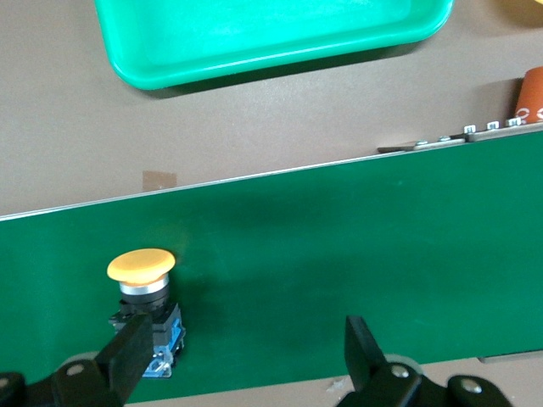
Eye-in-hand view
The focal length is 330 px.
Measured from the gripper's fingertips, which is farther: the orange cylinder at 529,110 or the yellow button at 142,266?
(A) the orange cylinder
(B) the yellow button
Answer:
A
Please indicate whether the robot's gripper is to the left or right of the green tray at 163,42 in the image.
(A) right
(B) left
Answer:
A
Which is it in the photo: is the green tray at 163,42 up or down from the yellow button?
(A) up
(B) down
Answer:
A
